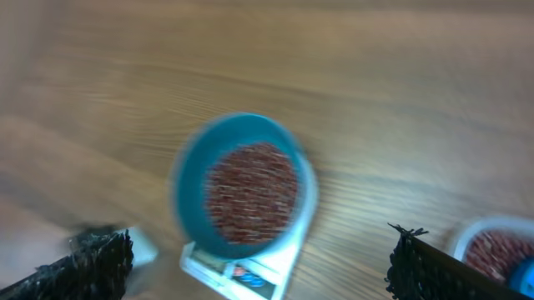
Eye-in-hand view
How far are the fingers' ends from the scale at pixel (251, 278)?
290 mm
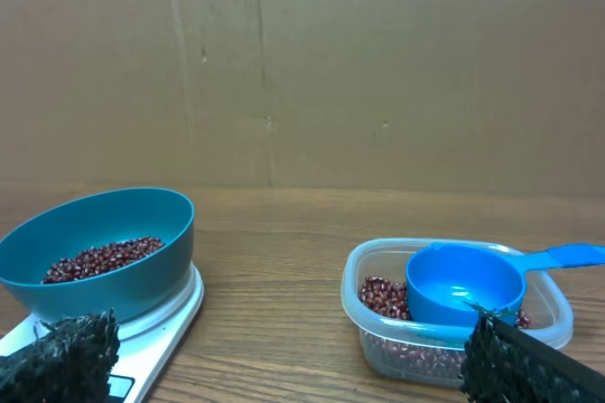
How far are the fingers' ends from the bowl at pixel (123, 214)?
366 mm
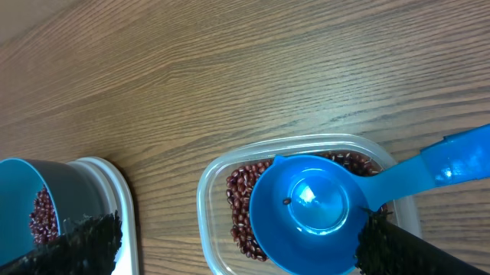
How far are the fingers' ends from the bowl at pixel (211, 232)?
128 mm
